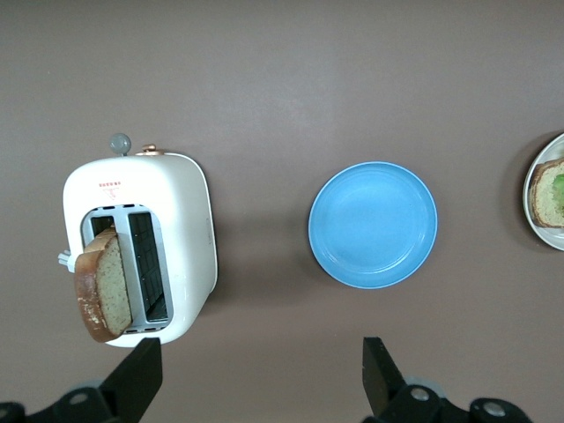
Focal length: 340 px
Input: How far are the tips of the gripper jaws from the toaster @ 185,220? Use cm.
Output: Around 25.6 cm to the toaster @ 185,220.
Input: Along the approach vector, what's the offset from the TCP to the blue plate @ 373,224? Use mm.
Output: The blue plate @ 373,224: 378 mm.
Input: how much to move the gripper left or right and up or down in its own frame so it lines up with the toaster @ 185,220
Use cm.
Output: Go 10.4 cm left and 3.6 cm up.
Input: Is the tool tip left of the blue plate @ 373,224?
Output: Yes
